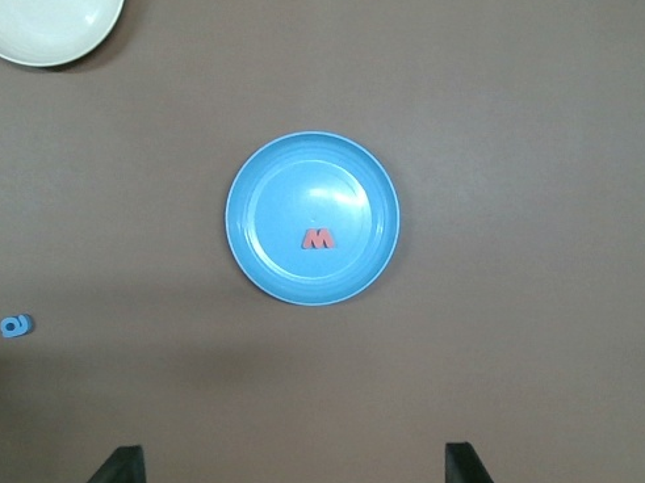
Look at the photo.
Q: What's the distance between the spot at (59, 244) and the spot at (313, 469) (centimeters)?
A: 41.1cm
Q: If I drew a straight line from the spot at (526, 109) to the spot at (125, 66), how long would it be (centimeters)?
A: 47.1cm
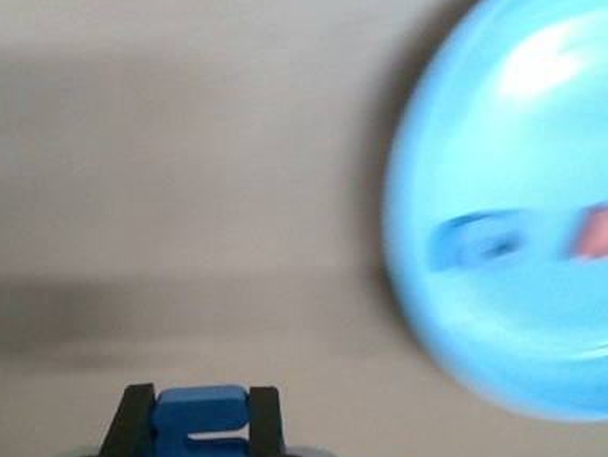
Q: What's the distance between the spot at (101, 333) and the spot at (97, 45) (centimeters)?
A: 11.7cm
Q: If I drew a straight line from the spot at (319, 206) to the spot at (137, 82), how long would it be (centimeters)?
A: 8.7cm
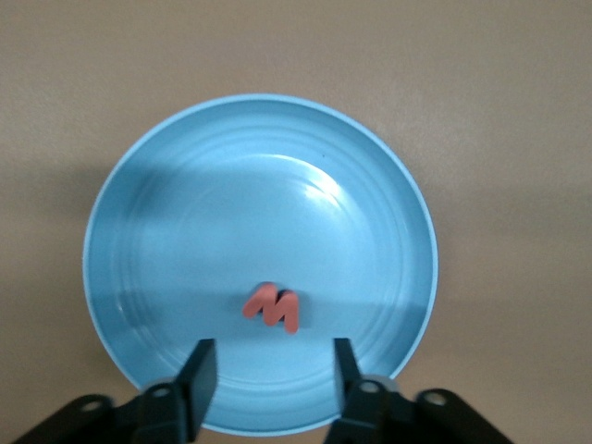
Q: What's the distance between the spot at (305, 68) and the spot at (524, 162) (centimeters)?
A: 14.7cm
Q: If I drew a straight line from the spot at (524, 16) to the spot at (220, 20), how long would it be (centimeters)?
A: 17.8cm
